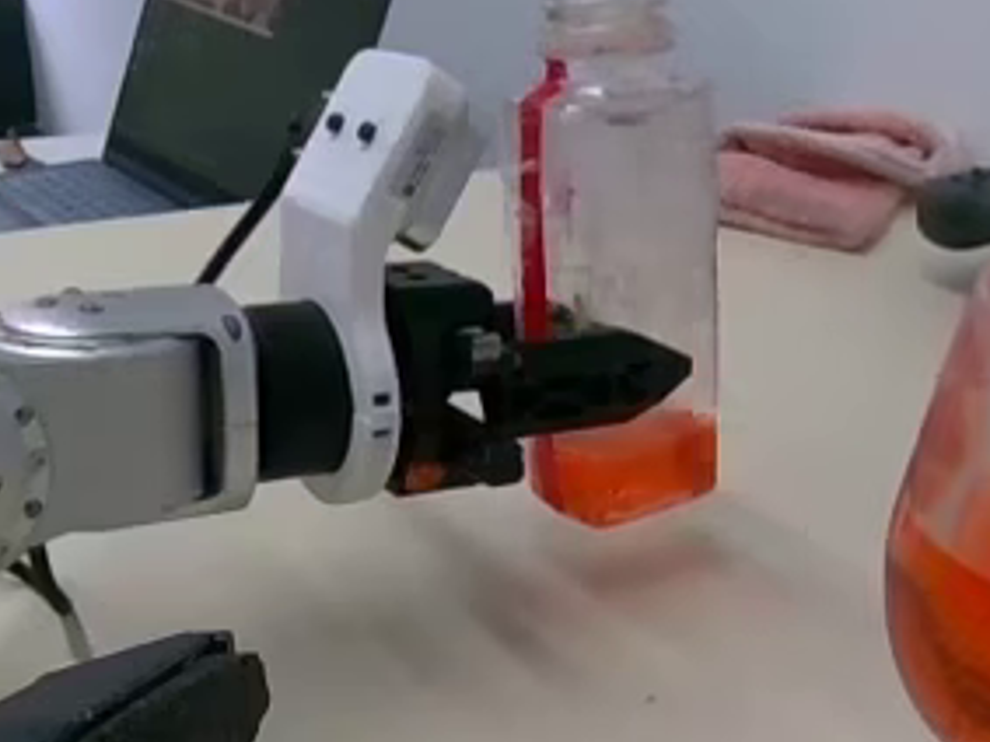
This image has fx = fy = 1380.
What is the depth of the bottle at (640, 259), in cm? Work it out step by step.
Actual span ≈ 5.9 cm
Edges: (522, 259), (715, 259)
Span in the image = 715 - 522 = 193 px
Depth = focal length · actual span / span in the image = 1380 · 5.9 / 193 = 42.2 cm
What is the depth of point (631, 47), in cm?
39.5
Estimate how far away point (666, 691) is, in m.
0.408
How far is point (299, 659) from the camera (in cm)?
40.6
